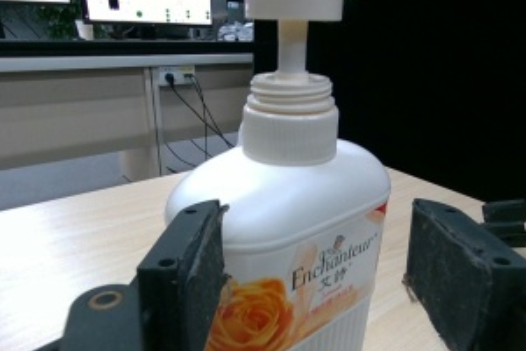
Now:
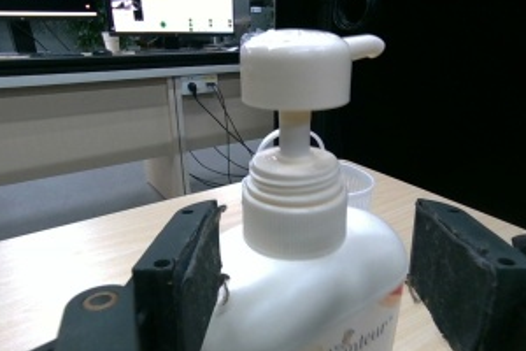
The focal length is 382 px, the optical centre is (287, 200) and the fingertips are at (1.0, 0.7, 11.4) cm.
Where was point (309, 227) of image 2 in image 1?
[305, 134]
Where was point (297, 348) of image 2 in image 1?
[295, 241]
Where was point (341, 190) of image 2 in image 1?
[333, 105]
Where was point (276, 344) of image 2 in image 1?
[276, 235]
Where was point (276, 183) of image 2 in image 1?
[275, 93]
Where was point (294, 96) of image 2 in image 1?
[294, 5]
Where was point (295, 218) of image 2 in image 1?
[292, 125]
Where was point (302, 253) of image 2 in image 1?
[298, 160]
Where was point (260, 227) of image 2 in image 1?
[260, 135]
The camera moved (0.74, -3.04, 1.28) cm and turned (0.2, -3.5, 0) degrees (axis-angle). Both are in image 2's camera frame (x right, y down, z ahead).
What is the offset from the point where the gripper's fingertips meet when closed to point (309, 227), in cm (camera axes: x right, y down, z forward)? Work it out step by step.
Match in image 1: (305, 134)
Lens distortion: small
Corrected for the turn = (305, 134) rotated by (-0.2, 3.5, 0) degrees = (328, 135)
Disparity in y = 135 - 227 = -92 px
Pixels from centre = 135 - 200 = -65 px
Depth = (focal length * move down - pixels from centre * move ahead) / disparity = (382 * (-3.04) - (-65) * 1.28) / (-92) = (-1161.28 - (-83.2)) / (-92) = -1078.08 / (-92) = 11.7 cm
Right of the camera = (x - centre x) * depth / focal length = (309 - 287) * 11.7 / 382 = 0.7 cm
Down from the camera = (y - centre y) * depth / focal length = (227 - 200) * 11.7 / 382 = 0.8 cm
From the fingertips = (right, down, depth) - fingertips = (0.7, 0.8, 11.7) - (1.0, 0.7, 11.4) = (-0.3, 0.1, 0.3) cm
Would the fingertips close on that exact spot? yes
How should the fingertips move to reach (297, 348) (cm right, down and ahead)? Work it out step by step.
Match in image 1: (295, 241)
Lens distortion: small
Corrected for the turn = (295, 241) rotated by (-0.2, 3.5, 0) degrees = (318, 242)
Disparity in y = 242 - 348 = -106 px
Pixels from centre = 242 - 200 = 42 px
Depth = (focal length * move down - pixels from centre * move ahead) / disparity = (382 * (-3.04) - 42 * 1.28) / (-106) = (-1161.28 - 53.76) / (-106) = -1215.04 / (-106) = 11.5 cm
Right of the camera = (x - centre x) * depth / focal length = (297 - 287) * 11.5 / 382 = 0.3 cm
Down from the camera = (y - centre y) * depth / focal length = (348 - 200) * 11.5 / 382 = 4.5 cm
From the fingertips = (right, down, depth) - fingertips = (0.3, 4.5, 11.5) - (1.0, 0.7, 11.4) = (-0.7, 3.8, 0.1) cm
Would the fingertips close on that exact spot? no
